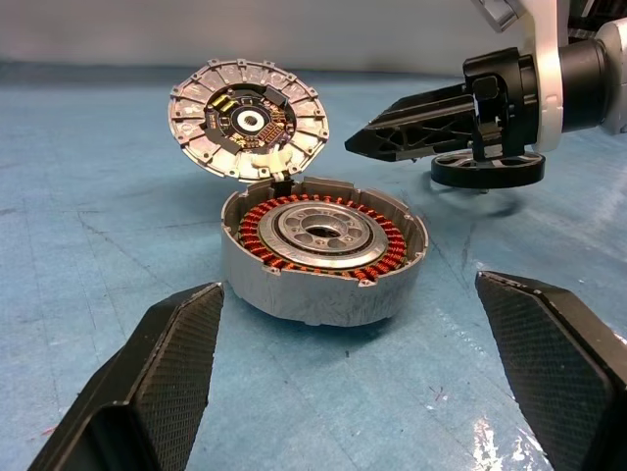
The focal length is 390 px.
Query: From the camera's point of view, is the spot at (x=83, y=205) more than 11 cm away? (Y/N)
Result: Y.
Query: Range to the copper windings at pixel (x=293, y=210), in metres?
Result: About 0.195 m.
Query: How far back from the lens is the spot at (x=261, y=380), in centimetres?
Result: About 14.4 cm.
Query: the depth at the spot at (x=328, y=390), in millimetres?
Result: About 144 mm.
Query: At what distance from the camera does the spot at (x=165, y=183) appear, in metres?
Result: About 0.255 m.
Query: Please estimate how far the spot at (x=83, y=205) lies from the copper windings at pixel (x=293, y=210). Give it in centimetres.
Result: About 12.6 cm.
